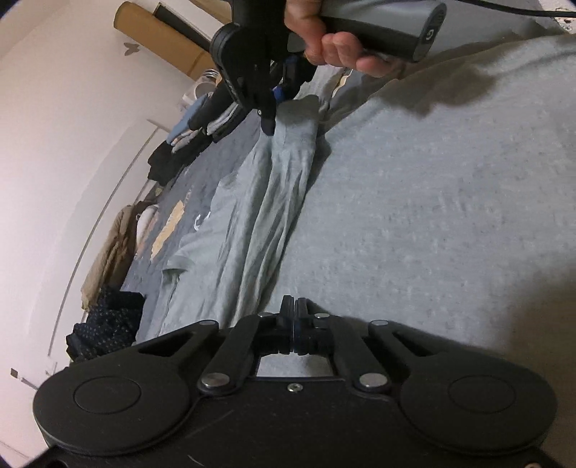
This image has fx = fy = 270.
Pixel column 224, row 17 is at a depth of 1.24 meters.
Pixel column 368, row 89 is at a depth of 0.23 meters.
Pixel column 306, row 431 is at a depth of 0.04 meters.
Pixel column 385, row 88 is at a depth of 0.20 meters.
